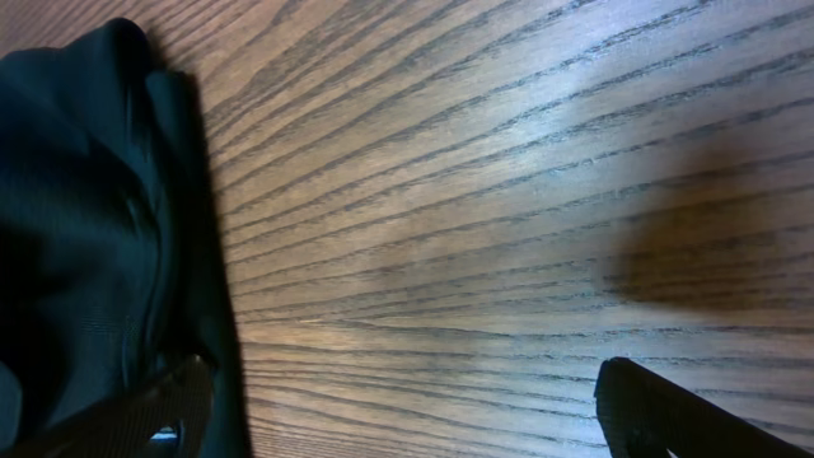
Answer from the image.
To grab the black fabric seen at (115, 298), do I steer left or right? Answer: left
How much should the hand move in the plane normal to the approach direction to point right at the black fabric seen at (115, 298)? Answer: left by 6 inches and down by 2 inches
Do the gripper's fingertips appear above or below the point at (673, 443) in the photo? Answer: above
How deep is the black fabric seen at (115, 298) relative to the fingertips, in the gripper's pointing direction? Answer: 4 inches
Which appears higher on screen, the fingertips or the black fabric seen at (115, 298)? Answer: the black fabric seen at (115, 298)
